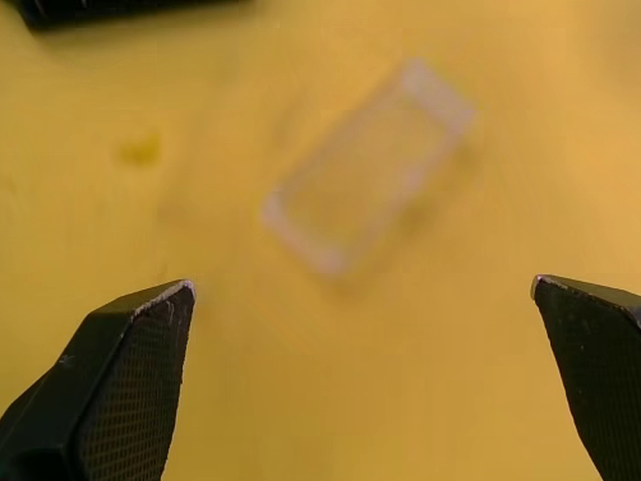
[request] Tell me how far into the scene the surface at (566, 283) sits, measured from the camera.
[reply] 9.5 centimeters
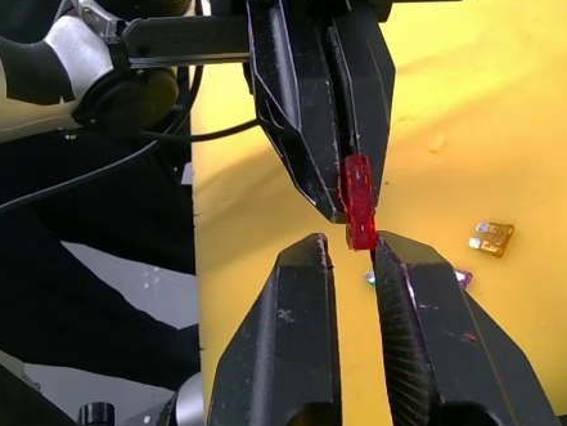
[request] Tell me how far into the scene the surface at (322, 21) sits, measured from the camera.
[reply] 13.8 centimeters
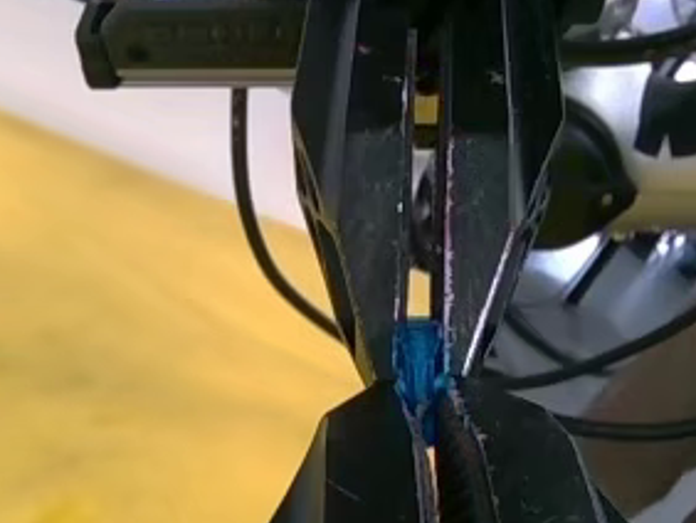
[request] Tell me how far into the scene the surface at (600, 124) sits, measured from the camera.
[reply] 31.5 centimeters
